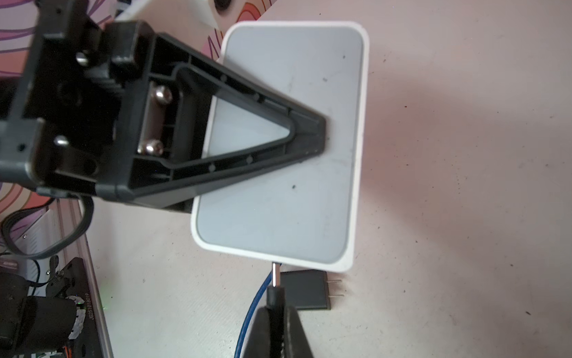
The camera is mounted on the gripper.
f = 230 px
In the real scene, the point at (x=242, y=296) and the black plug at (x=275, y=296) are separated by 19.6cm, point to point.
Of the black adapter at (x=308, y=291) and the black plug at (x=275, y=296), the one in front from the camera's view is the black plug.
Seen from the camera, the point at (x=214, y=90) lies at a depth of 10.3cm.
In camera coordinates, the white switch at (x=296, y=72) has a depth of 10.7cm.
Relative to the camera, the point at (x=253, y=56) sits at a depth of 11.0cm.
The camera is separated from the point at (x=245, y=232) by 9.7cm.
The Euclidean distance from the point at (x=253, y=56) to the white switch at (x=296, y=72) measures 2.2cm.
From the black adapter at (x=308, y=291) to the point at (x=245, y=232) it is 15.3cm.
